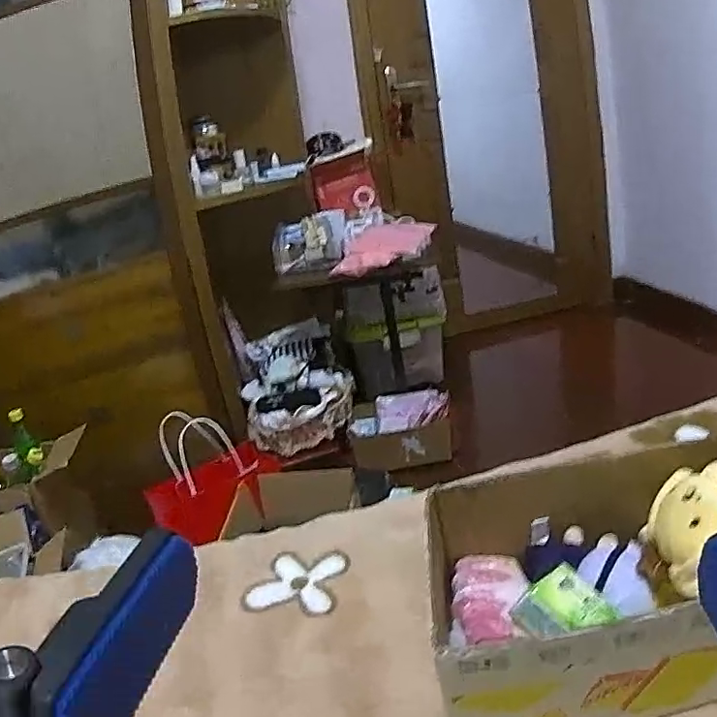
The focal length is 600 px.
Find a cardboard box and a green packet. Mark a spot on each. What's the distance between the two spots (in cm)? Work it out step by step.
Cardboard box: pixel (426, 444), depth ≈ 139.3 cm
Green packet: pixel (561, 606), depth ≈ 30.9 cm
Gap across the image ≈ 12.8 cm
Depth gap = 139.3 - 30.9 = 108.4 cm
Distance = √(gap across the image² + depth gap²) = √(12.8² + 108.4²) = 109.2 cm
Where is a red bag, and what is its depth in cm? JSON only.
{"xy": [190, 505], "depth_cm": 88.5}
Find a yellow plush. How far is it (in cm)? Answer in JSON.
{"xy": [696, 505], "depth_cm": 32.6}
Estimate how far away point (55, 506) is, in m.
0.964
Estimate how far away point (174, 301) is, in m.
1.328
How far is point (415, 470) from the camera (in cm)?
141.2
